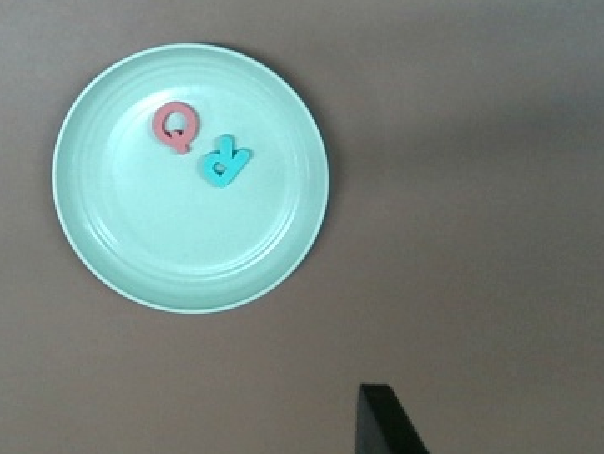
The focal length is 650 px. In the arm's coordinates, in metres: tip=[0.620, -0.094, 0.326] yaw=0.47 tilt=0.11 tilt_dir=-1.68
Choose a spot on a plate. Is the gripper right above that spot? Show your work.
Plate: at (191, 172)
Spot straight below the gripper: (220, 178)
Gap right in the picture ~ -0.022 m
Gap up in the picture ~ 0.002 m
Picture right, in the arm's axes = (cos(yaw), sin(yaw)) = (cos(0.47), sin(0.47)) = (0.892, 0.453)
Picture up, in the arm's axes = (-sin(yaw), cos(yaw)) = (-0.453, 0.892)
Move = gap right * picture right + gap up * picture up = -0.022 * (0.892, 0.453) + 0.002 * (-0.453, 0.892) = (-0.021, -0.008) m
Target = tip + move = (0.620, -0.094) + (-0.021, -0.008) = (0.599, -0.102) m
Distance to move = sqrt((-0.021)**2 + (-0.008)**2) = 0.022 m
Lined up (within 0.02 m)? 0.022 >= 0.02, so no
